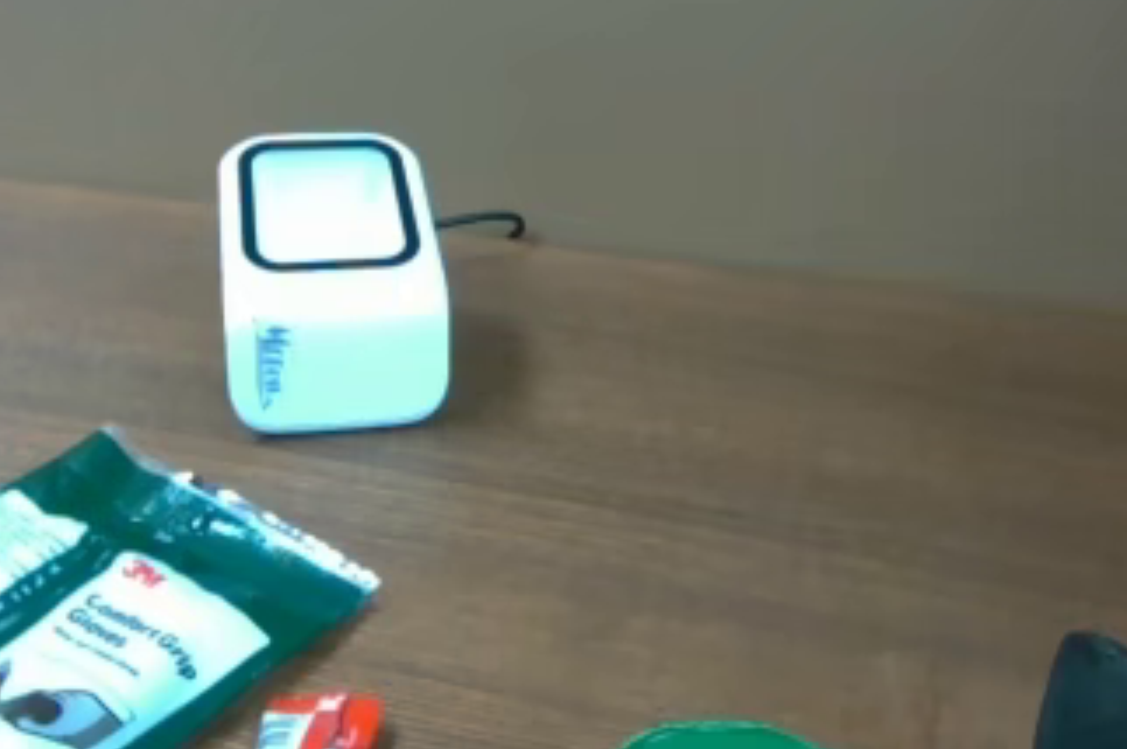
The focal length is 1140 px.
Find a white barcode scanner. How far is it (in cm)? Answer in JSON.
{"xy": [337, 292], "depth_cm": 44.6}
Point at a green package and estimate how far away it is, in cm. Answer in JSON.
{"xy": [110, 589], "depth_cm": 35.5}
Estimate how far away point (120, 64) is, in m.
0.653
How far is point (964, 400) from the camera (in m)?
0.507
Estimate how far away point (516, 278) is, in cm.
60.3
